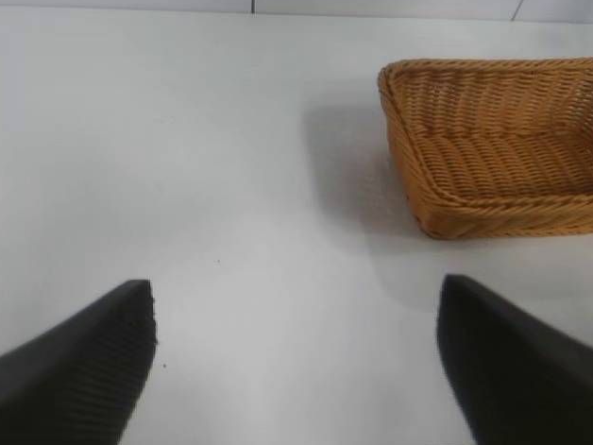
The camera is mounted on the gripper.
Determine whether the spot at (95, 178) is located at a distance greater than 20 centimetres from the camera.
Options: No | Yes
Yes
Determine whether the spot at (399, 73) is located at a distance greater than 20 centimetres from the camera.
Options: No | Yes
Yes
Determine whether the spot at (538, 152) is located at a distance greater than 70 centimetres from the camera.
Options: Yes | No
No
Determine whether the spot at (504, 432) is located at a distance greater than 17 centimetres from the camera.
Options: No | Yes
No
